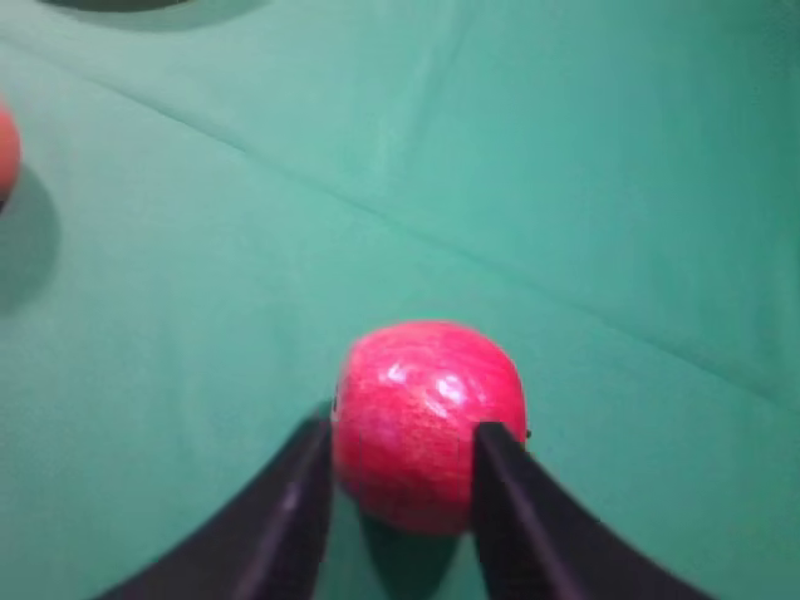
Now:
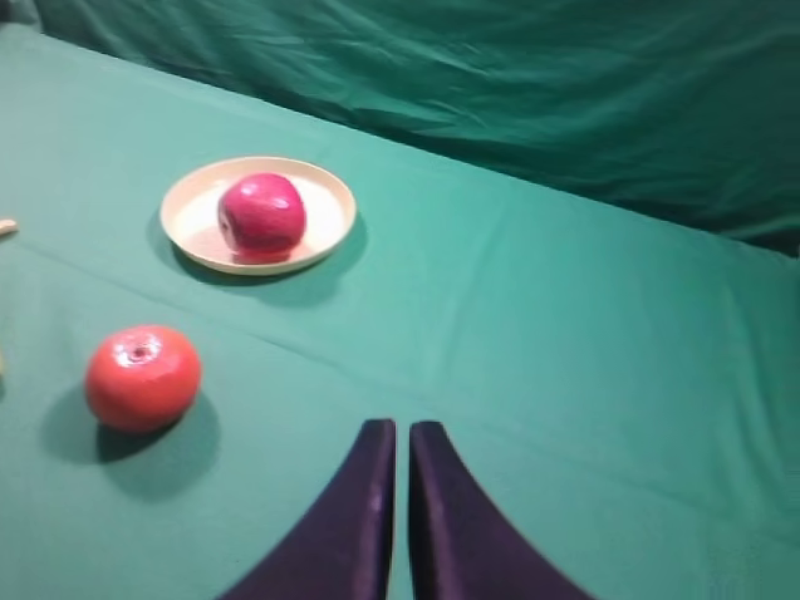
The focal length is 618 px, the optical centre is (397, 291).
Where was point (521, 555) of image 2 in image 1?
on the gripper
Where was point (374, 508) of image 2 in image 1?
on the gripper
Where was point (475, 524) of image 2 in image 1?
on the gripper
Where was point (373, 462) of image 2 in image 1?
on the gripper
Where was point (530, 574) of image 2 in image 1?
on the gripper
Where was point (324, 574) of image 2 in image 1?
on the gripper
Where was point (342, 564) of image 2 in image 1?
on the gripper
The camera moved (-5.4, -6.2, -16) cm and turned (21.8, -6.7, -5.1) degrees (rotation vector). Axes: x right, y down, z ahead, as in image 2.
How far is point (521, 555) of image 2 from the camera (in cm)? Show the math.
In image 1: it moves with the camera, so can't triangulate
Depth by eye ~ 7.5 cm
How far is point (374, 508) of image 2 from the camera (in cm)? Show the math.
In image 1: it moves with the camera, so can't triangulate
Depth by eye ~ 8.5 cm
